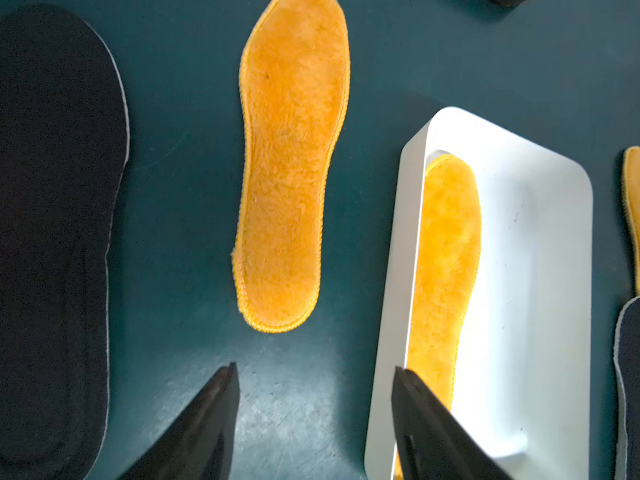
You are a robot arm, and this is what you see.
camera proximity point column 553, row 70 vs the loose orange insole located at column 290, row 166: The loose orange insole located at column 290, row 166.
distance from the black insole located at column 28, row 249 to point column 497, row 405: 340 mm.
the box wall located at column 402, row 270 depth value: 190 mm.
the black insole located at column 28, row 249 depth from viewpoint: 135 mm.
